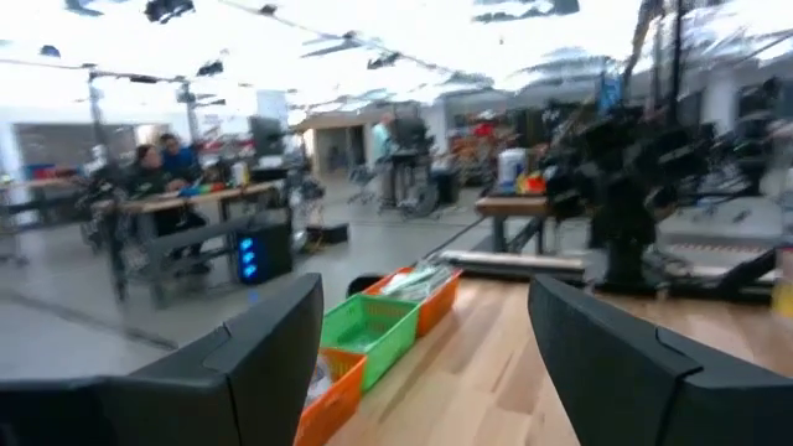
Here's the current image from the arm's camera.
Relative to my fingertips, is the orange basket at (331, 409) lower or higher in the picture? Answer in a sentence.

In the picture, the orange basket at (331, 409) appears lower than the fingertips.

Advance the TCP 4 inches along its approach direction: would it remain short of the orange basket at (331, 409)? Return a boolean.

True

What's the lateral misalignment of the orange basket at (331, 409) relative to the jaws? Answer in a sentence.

Lining my fingers up with the orange basket at (331, 409) takes a sideways move of 7.6 centimetres to the left.

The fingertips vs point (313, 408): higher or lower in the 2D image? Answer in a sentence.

The fingertips are higher in the 2D image.

